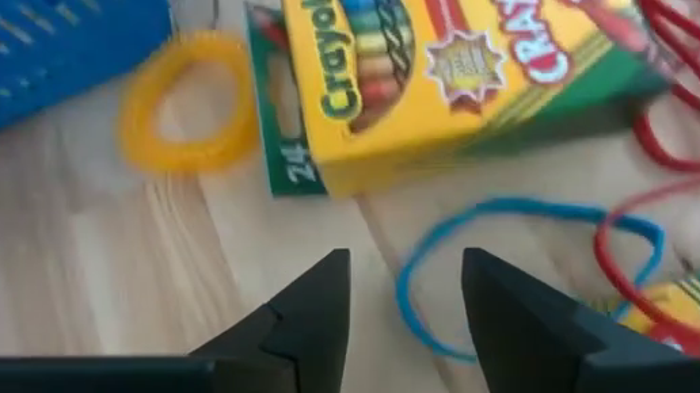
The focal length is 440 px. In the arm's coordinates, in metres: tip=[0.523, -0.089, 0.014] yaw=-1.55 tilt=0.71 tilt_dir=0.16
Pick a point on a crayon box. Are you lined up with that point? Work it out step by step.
Crayon box: pixel (448, 53)
Where the gripper would land if lowered vertically: (414, 280)
Offset right in the picture ≈ 0.013 m
Offset up in the picture ≈ 0.057 m
Picture right, in the arm's axes = (cos(yaw), sin(yaw)) = (cos(-1.55), sin(-1.55)) = (0.021, -1.000)
Picture up, in the arm's axes = (-sin(yaw), cos(yaw)) = (1.000, 0.021)
Move = offset right · picture right + offset up · picture up = 0.013 · (0.021, -1.000) + 0.057 · (1.000, 0.021) = (0.057, -0.012) m
New position = tip + move = (0.523, -0.089) + (0.057, -0.012) = (0.580, -0.101) m
Distance to move = √(0.057² + (-0.012)²) = 0.058 m
Lined up (within 0.02 m)? 0.058 ≥ 0.02, so no
